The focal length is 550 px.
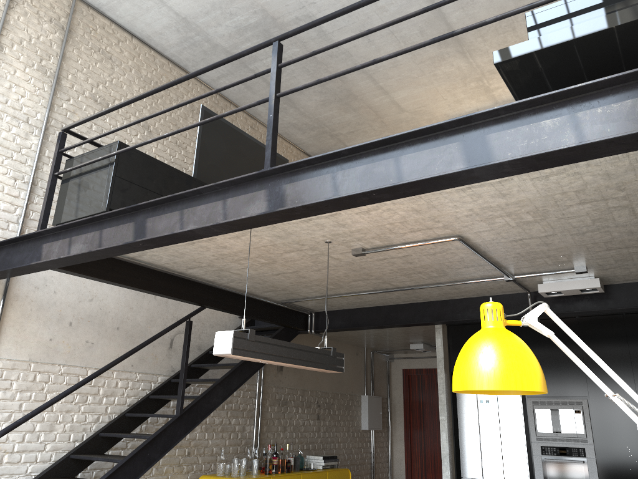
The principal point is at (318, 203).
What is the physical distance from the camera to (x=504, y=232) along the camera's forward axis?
138 inches

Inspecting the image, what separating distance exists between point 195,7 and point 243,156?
1.75 m

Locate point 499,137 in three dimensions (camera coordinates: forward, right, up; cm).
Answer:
(218, 71, 26)

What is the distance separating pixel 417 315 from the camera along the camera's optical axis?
5.57 metres

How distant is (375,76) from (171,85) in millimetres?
3754

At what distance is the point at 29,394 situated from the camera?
4524 millimetres

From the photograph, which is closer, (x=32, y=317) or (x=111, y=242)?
(x=111, y=242)

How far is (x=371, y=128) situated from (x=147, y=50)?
327 cm

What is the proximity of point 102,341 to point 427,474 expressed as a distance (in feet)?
20.5

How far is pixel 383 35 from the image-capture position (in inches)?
240

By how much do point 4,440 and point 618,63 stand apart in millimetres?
4859

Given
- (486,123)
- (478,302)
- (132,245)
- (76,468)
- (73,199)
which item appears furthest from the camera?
(478,302)

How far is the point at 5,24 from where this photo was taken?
4.92 meters

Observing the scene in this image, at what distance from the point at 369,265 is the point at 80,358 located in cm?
277

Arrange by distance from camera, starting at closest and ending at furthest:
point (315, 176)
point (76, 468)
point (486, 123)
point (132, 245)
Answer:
point (486, 123), point (315, 176), point (132, 245), point (76, 468)

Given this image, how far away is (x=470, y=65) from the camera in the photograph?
655cm

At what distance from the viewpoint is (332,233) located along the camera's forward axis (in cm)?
361

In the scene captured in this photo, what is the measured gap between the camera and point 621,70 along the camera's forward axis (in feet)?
7.70

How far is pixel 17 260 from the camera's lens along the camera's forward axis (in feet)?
13.0

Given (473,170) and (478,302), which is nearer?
(473,170)

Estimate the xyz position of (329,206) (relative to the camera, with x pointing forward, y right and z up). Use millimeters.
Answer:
(2548, 50, -14)

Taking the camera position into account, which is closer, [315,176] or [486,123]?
[486,123]

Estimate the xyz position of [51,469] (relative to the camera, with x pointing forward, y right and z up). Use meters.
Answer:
(4.34, -2.11, -2.10)
